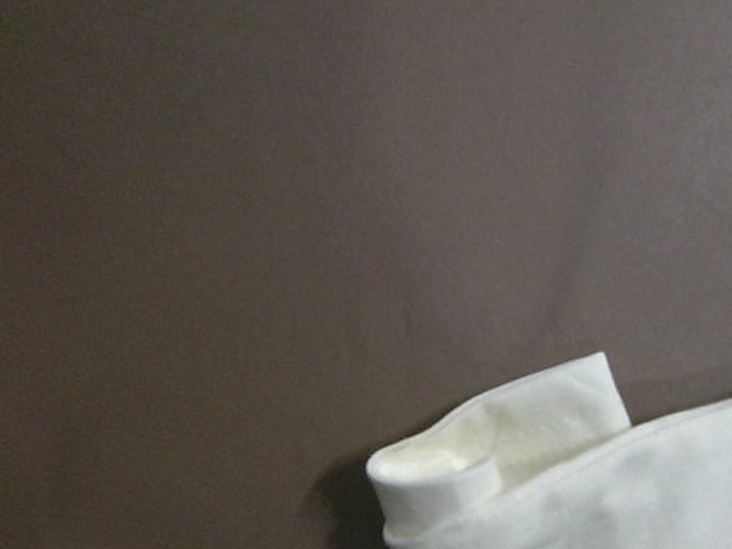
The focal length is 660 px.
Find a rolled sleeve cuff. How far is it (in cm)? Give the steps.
Pixel: (492, 443)
Edge pixels: (379, 501), (613, 381)
Size in the image = √((613 − 379)² + (501 − 381)²) = 263 px
Real size ≈ 6.2 cm
Depth = focal length × real size ÷ size in the image = 660 × 6.2 ÷ 263 = 15.6 cm
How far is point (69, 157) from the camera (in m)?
0.153
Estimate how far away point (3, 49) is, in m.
0.152
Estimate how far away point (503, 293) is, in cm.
16.2
